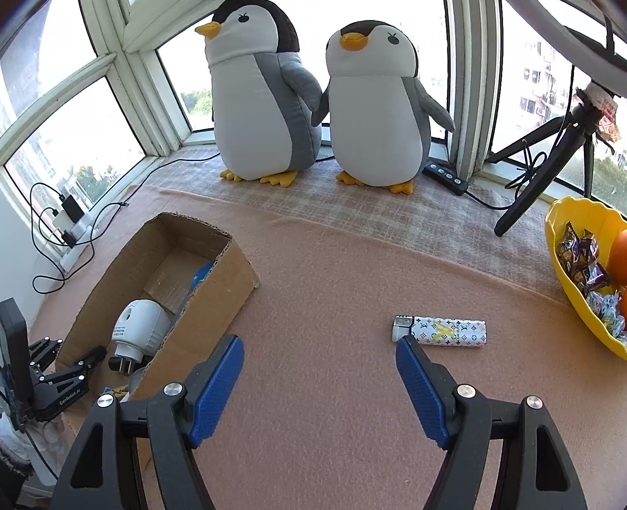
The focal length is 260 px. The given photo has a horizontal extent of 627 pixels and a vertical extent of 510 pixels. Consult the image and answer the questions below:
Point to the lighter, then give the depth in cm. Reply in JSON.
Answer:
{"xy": [440, 332], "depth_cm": 17.9}

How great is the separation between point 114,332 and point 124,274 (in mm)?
101

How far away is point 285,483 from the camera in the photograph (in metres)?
0.14

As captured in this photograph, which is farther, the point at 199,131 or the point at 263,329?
the point at 199,131

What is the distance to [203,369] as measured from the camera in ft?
0.27

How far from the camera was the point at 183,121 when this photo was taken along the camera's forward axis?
1.879ft

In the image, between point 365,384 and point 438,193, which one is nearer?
point 365,384

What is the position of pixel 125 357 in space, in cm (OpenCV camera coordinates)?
(-18.4, 9.6, 18.5)

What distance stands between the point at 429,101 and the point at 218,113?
0.950ft

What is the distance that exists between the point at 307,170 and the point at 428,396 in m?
0.36

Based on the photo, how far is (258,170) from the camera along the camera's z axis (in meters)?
0.36

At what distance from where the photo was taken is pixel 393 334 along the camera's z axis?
0.626 ft

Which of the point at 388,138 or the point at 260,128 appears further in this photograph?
the point at 260,128

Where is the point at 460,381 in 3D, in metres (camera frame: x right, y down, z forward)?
(0.115, 0.098, 0.159)

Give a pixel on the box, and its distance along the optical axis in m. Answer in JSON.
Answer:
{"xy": [202, 292], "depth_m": 0.186}

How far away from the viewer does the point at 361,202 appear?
1.014ft

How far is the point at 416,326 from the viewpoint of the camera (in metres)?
0.19

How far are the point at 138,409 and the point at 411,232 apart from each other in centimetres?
27.6

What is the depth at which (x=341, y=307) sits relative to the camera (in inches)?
8.84
